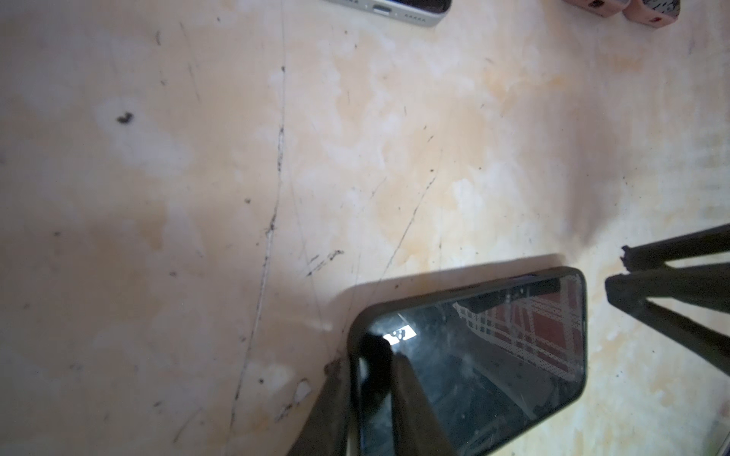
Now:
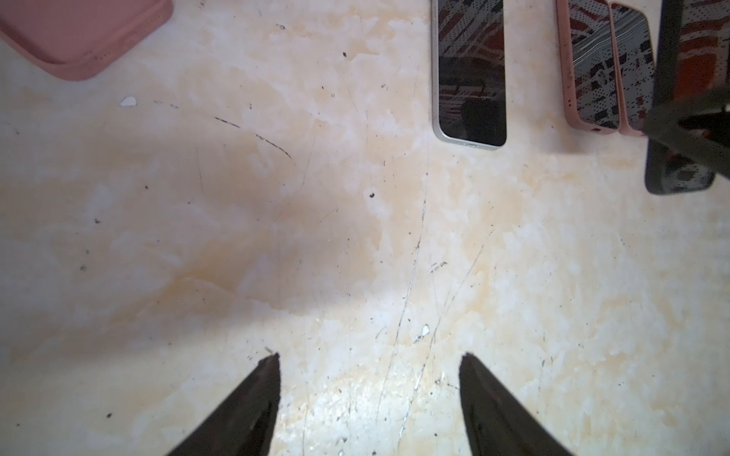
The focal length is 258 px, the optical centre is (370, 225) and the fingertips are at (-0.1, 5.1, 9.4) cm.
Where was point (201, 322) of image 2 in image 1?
out of view
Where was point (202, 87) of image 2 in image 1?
out of view
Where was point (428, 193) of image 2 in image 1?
[290, 113]
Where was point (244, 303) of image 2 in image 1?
out of view
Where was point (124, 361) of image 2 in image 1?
out of view
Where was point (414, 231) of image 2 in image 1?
[260, 197]
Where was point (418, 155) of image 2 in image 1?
[256, 24]
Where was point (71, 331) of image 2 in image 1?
out of view
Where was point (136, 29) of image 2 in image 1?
out of view
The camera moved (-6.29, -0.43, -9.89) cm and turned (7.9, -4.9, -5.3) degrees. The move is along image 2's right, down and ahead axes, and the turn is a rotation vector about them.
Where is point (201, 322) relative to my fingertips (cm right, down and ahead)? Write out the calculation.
Same point in image 1: out of view, so can't triangulate
Estimated depth: about 14.0 cm
Right of the camera: about -9.2 cm
Down from the camera: about 4.9 cm
From the fingertips = (right, down, depth) - fingertips = (-9.2, 4.9, 14.0) - (-0.1, 5.1, 9.4) = (-9.1, -0.2, 4.6) cm
Between the fingers? no
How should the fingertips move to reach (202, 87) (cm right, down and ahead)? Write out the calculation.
Same point in image 1: out of view, so can't triangulate
Estimated depth: about 15.2 cm
Right of the camera: about -9.9 cm
Down from the camera: about -7.6 cm
From the fingertips = (right, down, depth) - fingertips = (-9.9, -7.6, 15.2) - (-0.1, 5.1, 9.4) = (-9.8, -12.7, 5.8) cm
Between the fingers? no
